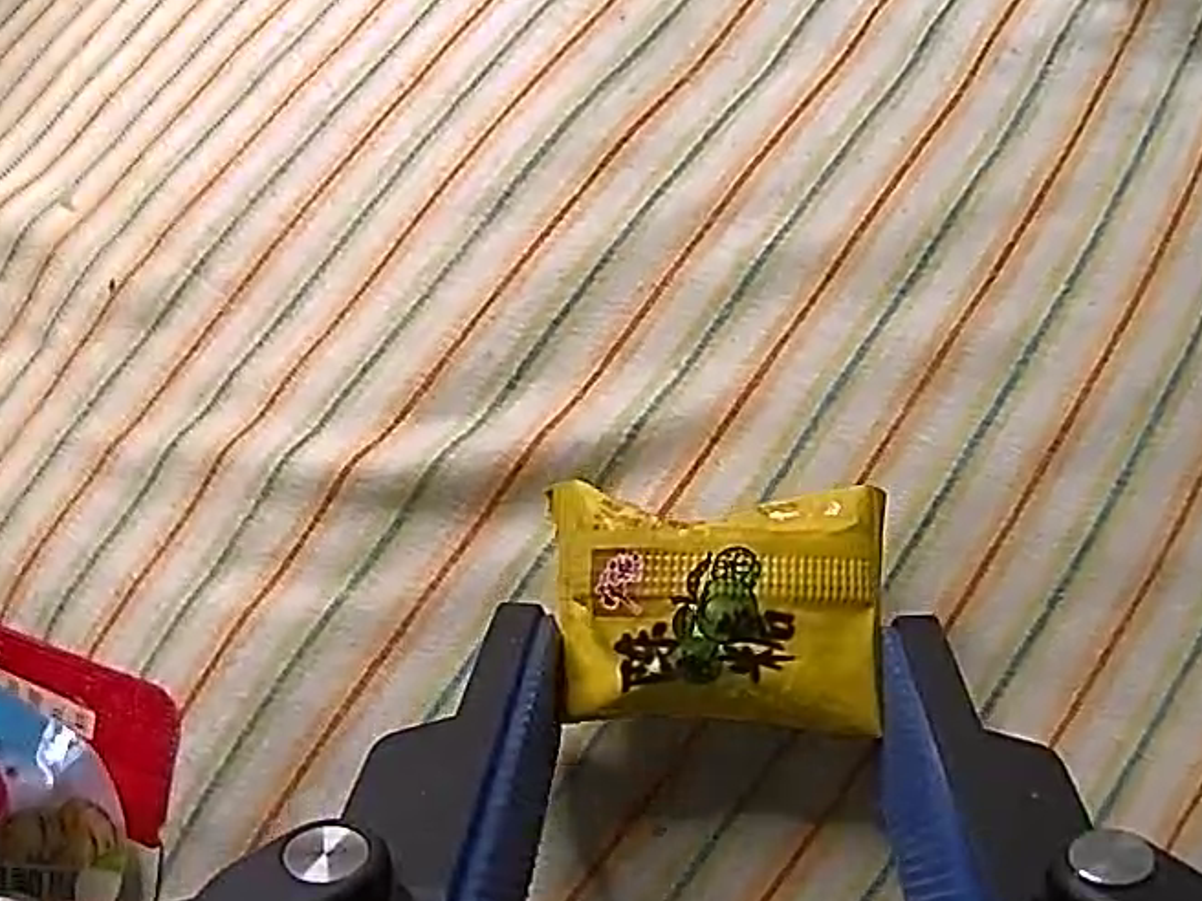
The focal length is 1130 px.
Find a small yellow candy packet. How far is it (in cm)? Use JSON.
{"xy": [753, 616], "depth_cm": 11.7}
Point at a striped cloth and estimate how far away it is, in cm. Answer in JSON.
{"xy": [438, 110], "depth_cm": 17.0}
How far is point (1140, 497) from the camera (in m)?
0.134
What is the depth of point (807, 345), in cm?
14.8
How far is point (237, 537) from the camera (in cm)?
14.5
